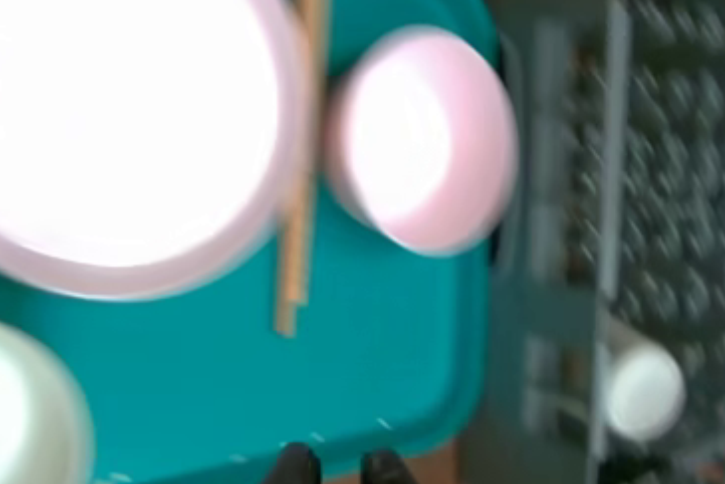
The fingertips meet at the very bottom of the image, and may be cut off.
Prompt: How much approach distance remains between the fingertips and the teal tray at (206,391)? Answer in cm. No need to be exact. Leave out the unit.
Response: 20

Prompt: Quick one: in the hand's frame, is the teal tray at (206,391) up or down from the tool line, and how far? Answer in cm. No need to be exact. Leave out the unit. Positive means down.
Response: 15

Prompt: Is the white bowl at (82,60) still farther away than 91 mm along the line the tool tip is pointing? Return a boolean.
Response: True

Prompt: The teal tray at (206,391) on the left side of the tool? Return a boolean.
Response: True

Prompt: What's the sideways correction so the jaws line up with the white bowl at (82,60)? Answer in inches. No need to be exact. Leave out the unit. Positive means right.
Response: -5

